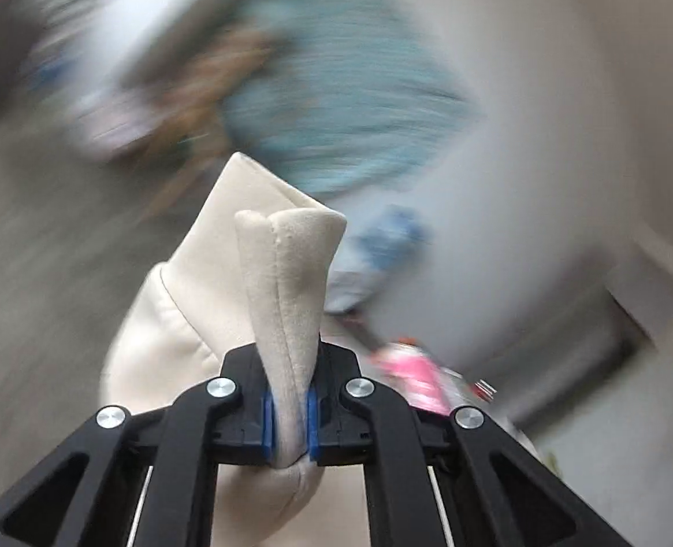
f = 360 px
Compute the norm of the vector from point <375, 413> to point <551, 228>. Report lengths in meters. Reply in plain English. About 2.82 m apart.
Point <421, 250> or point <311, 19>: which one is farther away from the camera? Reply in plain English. My answer is point <421, 250>.
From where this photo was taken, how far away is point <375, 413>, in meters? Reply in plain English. It's 0.08 m away.
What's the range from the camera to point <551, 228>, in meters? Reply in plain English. Maybe 2.34 m.
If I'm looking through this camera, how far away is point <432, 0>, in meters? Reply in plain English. It's roughly 1.52 m from the lens.
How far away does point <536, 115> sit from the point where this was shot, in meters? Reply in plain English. 1.91 m from the camera.
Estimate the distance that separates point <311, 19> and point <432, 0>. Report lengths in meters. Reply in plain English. My estimate is 0.72 m.
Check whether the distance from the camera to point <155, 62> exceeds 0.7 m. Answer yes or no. yes
